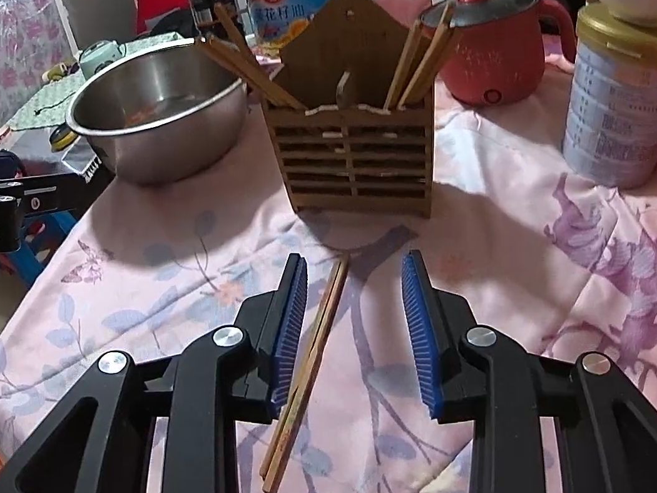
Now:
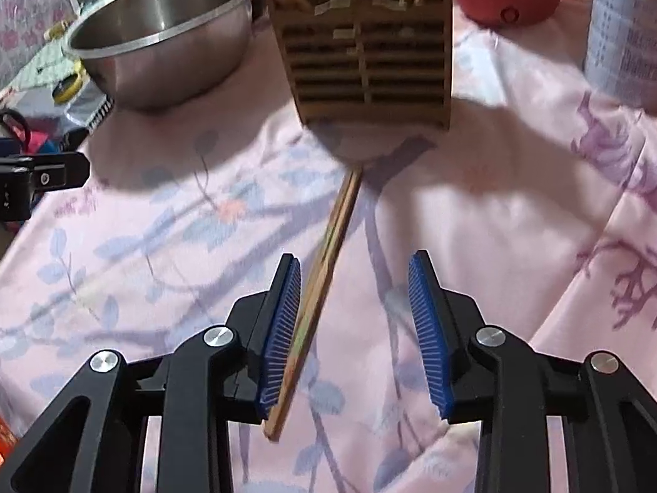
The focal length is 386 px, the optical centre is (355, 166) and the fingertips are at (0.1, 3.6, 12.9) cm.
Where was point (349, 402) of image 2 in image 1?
[335, 467]
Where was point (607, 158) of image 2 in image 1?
[578, 241]
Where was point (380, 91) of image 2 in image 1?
[365, 186]
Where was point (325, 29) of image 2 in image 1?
[315, 131]
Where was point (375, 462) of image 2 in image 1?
out of view
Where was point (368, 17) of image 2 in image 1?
[355, 121]
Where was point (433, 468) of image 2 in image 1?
out of view
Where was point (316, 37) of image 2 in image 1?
[307, 137]
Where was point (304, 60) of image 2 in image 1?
[295, 156]
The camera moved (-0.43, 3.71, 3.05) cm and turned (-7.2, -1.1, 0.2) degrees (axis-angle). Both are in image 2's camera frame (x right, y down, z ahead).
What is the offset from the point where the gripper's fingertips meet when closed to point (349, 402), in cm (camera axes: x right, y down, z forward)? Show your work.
In image 1: (335, 467)
Lens distortion: too large to triangulate
Estimated depth ≈ 18.5 cm
Right of the camera ≈ -0.3 cm
Down from the camera ≈ 13.1 cm
Offset = (right, down, depth) − fingertips = (-0.3, 13.1, 18.5) − (0.1, 3.6, 12.9) = (-0.4, 9.5, 5.6) cm
Between the fingers? no
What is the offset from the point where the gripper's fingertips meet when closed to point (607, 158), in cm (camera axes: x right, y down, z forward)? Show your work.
In image 1: (578, 241)
Lens distortion: too large to triangulate
Estimated depth ≈ 28.1 cm
Right of the camera ≈ 21.7 cm
Down from the camera ≈ -0.7 cm
Offset = (right, down, depth) − fingertips = (21.7, -0.7, 28.1) − (0.1, 3.6, 12.9) = (21.6, -4.3, 15.2) cm
Between the fingers? no
